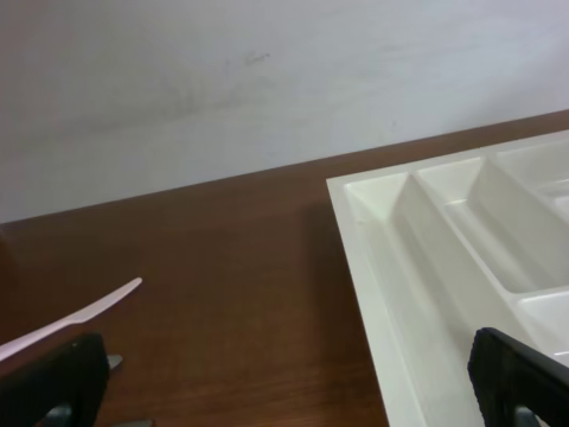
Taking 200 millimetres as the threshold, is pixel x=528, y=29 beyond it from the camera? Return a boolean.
True
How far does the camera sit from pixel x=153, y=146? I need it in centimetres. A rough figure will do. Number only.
61
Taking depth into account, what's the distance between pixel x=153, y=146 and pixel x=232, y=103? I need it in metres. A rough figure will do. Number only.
0.15
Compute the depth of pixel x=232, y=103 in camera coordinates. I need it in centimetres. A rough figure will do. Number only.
58
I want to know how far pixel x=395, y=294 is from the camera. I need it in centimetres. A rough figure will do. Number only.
33
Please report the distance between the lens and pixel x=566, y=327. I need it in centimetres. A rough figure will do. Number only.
25
